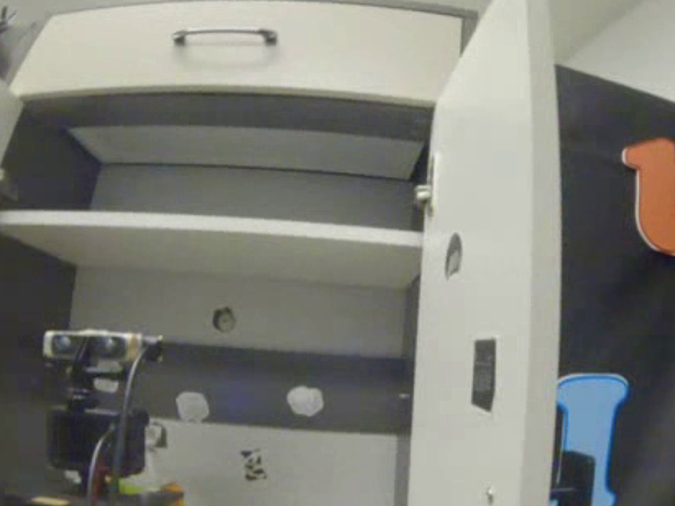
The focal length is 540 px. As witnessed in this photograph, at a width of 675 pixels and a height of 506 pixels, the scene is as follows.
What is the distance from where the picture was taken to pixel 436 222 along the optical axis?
436 millimetres

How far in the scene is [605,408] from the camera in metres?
0.806

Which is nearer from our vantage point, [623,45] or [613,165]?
[613,165]

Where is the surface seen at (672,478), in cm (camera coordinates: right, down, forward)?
(62.8, 47.5, 76.0)

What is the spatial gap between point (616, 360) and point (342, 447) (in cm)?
52.5

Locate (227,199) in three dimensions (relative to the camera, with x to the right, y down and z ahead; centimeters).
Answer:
(-16.4, -9.2, 76.8)

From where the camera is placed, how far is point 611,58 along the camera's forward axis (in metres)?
1.875

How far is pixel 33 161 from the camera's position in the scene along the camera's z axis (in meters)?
0.562

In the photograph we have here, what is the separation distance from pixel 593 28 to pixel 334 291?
2150mm

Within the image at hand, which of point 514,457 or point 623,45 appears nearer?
point 514,457

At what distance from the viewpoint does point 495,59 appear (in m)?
0.315

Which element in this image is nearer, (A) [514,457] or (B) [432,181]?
(A) [514,457]

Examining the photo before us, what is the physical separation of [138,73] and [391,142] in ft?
1.032

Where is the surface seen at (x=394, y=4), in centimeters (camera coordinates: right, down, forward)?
(5.2, -34.4, 57.1)

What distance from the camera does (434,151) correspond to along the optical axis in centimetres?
49.5

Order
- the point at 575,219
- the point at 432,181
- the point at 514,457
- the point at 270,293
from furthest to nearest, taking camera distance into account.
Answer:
1. the point at 575,219
2. the point at 270,293
3. the point at 432,181
4. the point at 514,457

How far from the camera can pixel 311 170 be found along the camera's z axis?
0.768m

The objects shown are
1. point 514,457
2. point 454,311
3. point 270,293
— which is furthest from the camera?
point 270,293

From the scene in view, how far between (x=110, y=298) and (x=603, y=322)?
2.679 feet

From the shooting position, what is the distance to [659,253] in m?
0.880

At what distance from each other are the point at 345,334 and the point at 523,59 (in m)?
0.546

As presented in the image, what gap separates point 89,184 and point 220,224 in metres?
0.379

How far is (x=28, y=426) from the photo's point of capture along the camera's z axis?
0.571 meters
